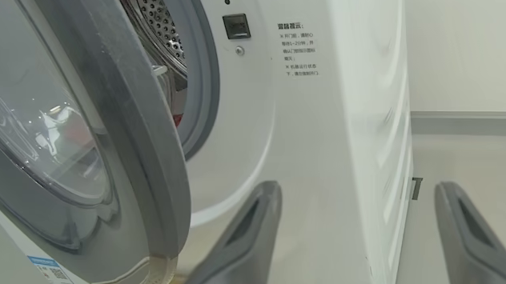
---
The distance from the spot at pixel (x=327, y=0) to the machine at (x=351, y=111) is 3.7 in.
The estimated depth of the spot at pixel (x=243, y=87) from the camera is 15.4 in.
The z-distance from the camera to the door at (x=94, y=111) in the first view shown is 9.4 in.
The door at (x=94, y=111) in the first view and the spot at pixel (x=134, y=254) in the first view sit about 5.2 in from each other.
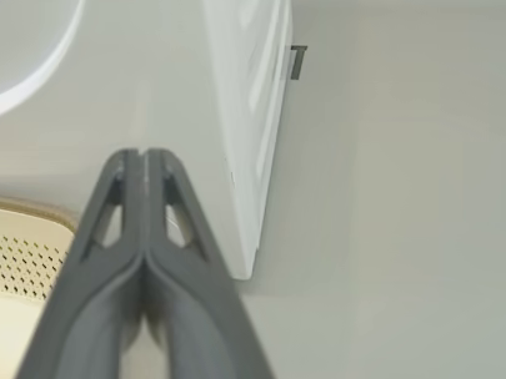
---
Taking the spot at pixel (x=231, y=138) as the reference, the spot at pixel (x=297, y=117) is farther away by 12.4 in.
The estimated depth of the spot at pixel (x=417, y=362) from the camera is 22.7 in.
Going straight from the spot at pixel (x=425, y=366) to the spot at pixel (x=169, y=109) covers 12.4 in.
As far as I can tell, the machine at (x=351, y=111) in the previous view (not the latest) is 13.8 in from the camera.
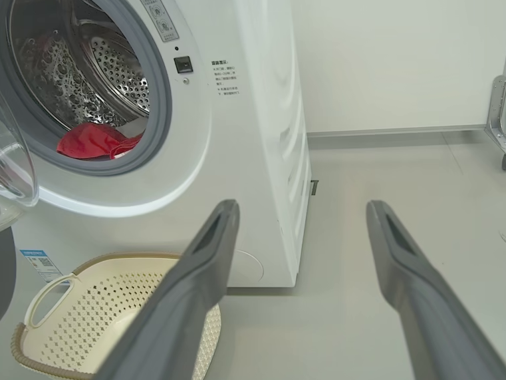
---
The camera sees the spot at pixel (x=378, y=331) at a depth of 20.8 in.
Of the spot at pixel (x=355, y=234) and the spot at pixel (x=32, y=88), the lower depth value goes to the spot at pixel (x=32, y=88).
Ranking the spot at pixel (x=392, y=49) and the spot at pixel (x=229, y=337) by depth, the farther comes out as the spot at pixel (x=392, y=49).
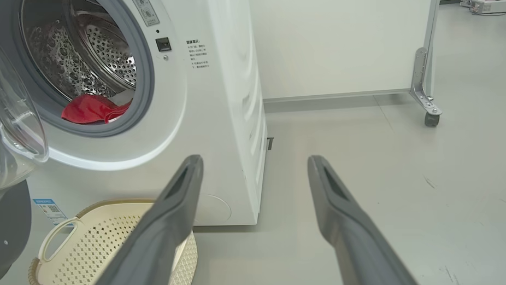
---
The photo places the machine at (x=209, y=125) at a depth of 19.4 in.
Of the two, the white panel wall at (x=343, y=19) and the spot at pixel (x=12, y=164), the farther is the white panel wall at (x=343, y=19).
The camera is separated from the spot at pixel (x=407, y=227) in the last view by 23.3 in.
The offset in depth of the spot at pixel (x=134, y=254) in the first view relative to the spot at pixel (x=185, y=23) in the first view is -2.6 in.
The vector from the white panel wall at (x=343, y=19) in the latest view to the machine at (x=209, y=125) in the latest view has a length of 26.7 in.
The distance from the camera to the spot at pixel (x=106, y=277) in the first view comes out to 15.2 in.
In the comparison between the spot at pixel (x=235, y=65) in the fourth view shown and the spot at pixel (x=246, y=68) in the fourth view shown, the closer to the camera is the spot at pixel (x=235, y=65) in the fourth view shown.
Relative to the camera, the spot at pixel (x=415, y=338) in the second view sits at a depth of 23.3 in.
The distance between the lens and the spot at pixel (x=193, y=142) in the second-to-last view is 19.9 in.
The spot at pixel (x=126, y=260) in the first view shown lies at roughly 13.4 in from the camera.
